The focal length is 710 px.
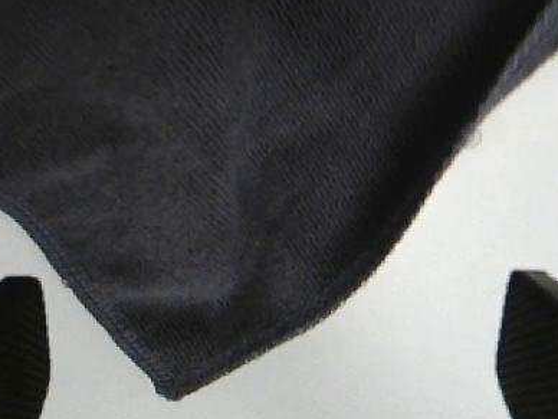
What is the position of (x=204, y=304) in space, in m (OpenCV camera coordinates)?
(-0.019, 0.024, 0.184)

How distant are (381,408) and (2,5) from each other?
156mm

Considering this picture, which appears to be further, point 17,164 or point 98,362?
point 98,362

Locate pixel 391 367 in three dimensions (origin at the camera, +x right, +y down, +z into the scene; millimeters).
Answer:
(33, 46, 214)

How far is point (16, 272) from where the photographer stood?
0.564ft

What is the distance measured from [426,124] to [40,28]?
8.8cm

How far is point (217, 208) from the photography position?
0.555 ft

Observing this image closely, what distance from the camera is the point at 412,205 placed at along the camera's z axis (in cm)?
17.6

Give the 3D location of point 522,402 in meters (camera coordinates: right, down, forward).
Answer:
(0.038, 0.030, 0.116)

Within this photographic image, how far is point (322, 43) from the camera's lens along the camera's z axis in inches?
5.99

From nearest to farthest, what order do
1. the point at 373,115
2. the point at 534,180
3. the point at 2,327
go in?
the point at 2,327 < the point at 373,115 < the point at 534,180

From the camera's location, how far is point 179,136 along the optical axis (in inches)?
6.17

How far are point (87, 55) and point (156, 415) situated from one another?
108 mm

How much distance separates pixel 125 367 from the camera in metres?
0.20

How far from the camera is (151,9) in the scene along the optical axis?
0.462 feet

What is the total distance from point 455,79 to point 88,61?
0.08 meters

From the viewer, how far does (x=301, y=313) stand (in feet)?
0.62

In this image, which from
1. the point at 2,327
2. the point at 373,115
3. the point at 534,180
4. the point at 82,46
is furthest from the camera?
the point at 534,180

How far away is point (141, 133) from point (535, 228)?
110 millimetres

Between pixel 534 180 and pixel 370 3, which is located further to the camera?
pixel 534 180

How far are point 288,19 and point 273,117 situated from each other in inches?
0.90

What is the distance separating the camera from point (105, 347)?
190 mm

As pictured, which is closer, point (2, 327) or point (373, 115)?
point (2, 327)
